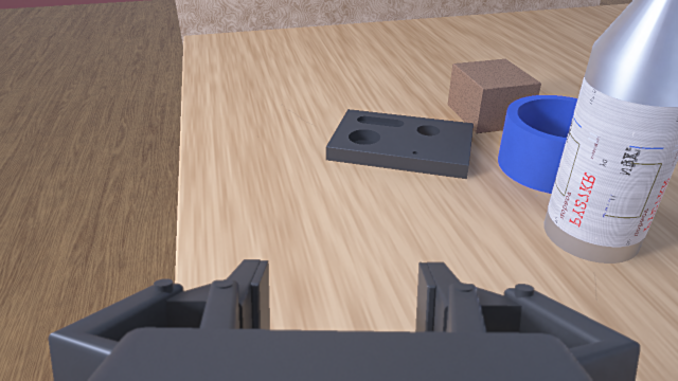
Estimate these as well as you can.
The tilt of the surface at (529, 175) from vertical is 0°.
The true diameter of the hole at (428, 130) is 22 mm.
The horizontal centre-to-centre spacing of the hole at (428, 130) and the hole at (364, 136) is 62 mm.
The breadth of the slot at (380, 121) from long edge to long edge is 16 mm.
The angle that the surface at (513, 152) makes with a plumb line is 0°.
